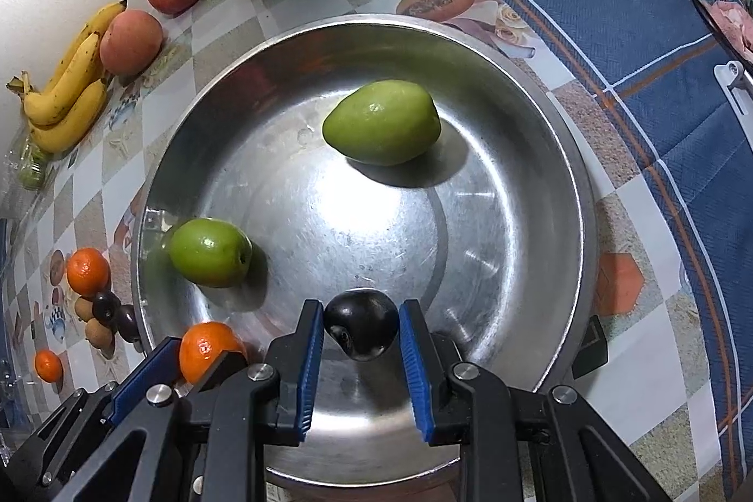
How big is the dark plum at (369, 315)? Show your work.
Real span: about 2.6 cm
Opposite edges: (338, 343), (389, 298)
Span in the image = sqrt((389 - 338)^2 + (343 - 298)^2) = 68 px
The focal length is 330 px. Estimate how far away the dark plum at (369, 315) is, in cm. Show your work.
Distance from the camera = focal length * real span / span in the image = 330 * 2.6 / 68 = 12.6 cm
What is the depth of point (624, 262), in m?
0.119
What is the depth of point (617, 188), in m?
0.126
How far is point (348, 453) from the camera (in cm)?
12.6
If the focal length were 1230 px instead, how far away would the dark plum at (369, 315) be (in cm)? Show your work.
Distance from the camera = focal length * real span / span in the image = 1230 * 2.6 / 68 = 47.0 cm
